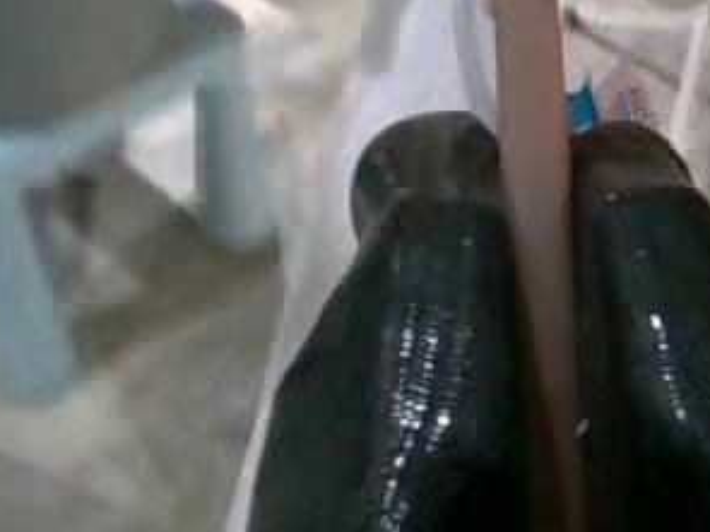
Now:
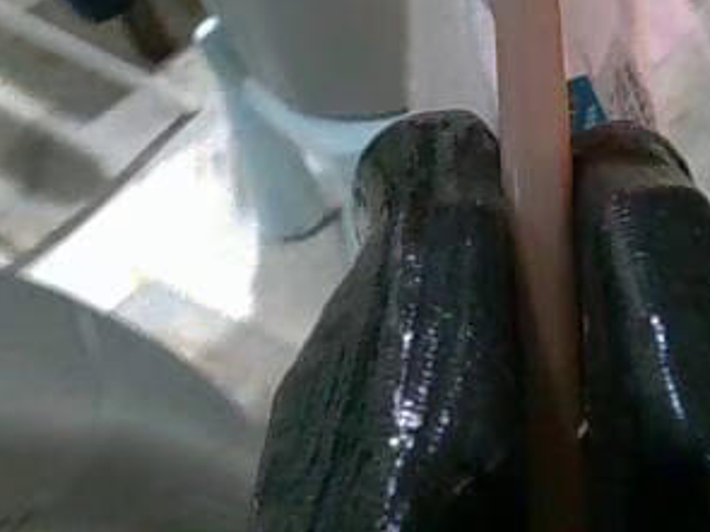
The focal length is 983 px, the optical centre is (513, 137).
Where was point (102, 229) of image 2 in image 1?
out of view
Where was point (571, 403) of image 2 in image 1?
on the gripper
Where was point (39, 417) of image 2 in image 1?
out of view
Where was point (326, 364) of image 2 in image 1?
on the gripper
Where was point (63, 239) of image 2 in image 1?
out of view
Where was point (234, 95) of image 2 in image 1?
out of view
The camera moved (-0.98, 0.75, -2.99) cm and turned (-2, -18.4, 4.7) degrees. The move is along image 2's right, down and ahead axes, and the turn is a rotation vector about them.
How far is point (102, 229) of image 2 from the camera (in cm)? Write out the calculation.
Match in image 1: out of view, so can't triangulate
Estimated depth ≈ 120.1 cm
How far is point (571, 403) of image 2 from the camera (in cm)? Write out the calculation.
Match in image 1: it moves with the camera, so can't triangulate
Estimated depth ≈ 6.8 cm
